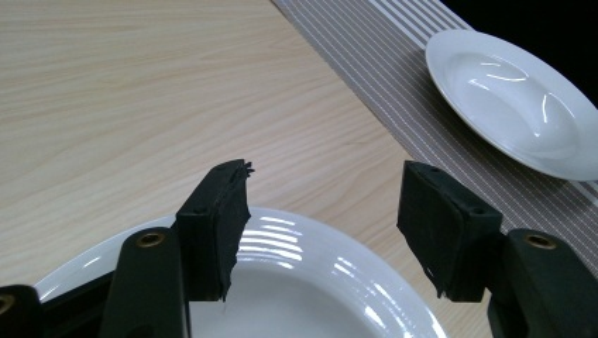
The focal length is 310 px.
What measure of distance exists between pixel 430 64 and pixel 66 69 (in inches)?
12.55

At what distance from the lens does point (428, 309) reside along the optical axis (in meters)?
0.15

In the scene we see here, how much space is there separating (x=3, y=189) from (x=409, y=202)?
21.8 cm

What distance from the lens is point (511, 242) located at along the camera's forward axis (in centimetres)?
6.5

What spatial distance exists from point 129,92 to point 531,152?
0.38m

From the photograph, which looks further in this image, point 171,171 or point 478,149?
point 478,149

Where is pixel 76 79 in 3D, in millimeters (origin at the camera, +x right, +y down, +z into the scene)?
(-167, -68, 228)

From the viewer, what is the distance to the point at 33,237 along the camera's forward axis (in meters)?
0.16

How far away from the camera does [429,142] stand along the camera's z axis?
292mm

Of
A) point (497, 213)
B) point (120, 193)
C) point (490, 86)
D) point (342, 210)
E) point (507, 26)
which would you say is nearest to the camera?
point (497, 213)

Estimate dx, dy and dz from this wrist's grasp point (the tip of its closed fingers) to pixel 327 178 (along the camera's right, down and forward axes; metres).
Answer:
(0.013, -0.001, 0.124)

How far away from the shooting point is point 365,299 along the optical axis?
0.500 feet

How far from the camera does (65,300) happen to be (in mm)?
61

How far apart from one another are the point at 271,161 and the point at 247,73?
98 millimetres

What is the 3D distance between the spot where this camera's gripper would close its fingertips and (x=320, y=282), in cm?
6.4

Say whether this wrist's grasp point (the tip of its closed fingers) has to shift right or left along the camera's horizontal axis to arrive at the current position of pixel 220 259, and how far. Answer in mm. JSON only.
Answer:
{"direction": "left", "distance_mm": 29}

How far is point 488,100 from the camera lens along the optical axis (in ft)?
1.18

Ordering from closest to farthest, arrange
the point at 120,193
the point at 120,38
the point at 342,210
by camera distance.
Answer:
the point at 120,193
the point at 342,210
the point at 120,38

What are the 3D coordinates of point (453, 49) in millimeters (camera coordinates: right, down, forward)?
(179, -138, 352)

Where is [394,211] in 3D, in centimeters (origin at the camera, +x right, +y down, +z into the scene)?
(7.3, 3.3, 23.6)

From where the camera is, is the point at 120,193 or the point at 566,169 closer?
the point at 120,193

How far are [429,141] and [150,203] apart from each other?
245mm

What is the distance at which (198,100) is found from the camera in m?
0.25

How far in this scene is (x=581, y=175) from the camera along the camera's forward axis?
0.27m

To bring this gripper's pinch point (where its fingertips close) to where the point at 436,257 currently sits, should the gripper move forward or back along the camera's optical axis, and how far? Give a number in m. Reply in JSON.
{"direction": "back", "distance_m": 0.032}

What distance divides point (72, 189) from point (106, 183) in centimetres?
1.8

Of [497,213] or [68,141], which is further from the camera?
[68,141]
